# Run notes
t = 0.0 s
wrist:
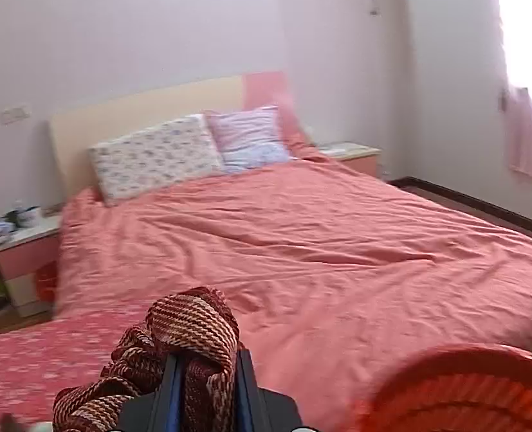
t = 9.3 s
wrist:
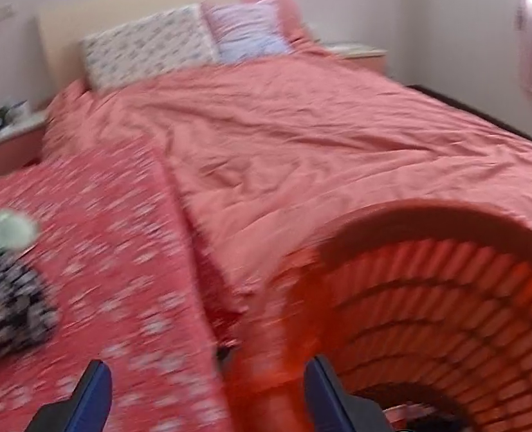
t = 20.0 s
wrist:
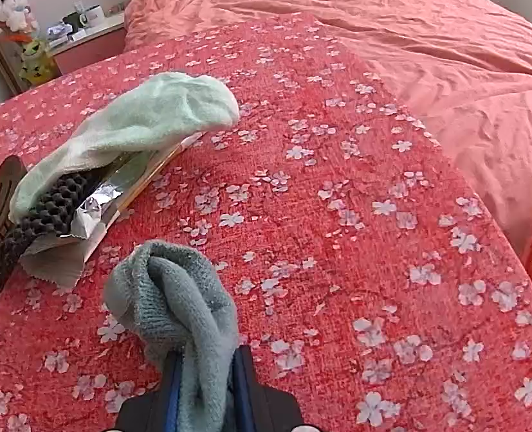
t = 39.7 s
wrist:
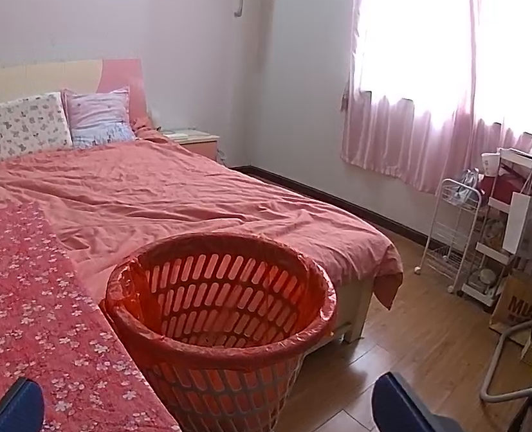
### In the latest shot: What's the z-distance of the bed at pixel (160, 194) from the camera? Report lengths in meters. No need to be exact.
1.5

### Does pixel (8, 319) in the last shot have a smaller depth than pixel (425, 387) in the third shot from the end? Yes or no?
Yes

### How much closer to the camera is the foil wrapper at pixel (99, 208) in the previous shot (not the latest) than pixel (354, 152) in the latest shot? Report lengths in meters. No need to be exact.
2.5

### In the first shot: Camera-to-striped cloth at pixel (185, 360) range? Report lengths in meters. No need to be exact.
0.1

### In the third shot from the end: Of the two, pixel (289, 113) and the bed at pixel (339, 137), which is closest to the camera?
bed at pixel (339, 137)

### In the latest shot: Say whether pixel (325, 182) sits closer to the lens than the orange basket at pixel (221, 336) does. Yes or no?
No

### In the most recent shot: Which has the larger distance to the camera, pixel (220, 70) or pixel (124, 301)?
pixel (220, 70)

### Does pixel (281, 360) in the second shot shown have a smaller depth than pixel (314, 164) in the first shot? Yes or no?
Yes

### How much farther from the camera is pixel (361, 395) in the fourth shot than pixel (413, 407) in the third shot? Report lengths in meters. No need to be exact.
1.1

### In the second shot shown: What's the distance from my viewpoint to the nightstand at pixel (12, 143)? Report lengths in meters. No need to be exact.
1.7

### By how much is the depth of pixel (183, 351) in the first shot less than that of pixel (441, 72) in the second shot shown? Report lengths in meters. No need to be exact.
2.5

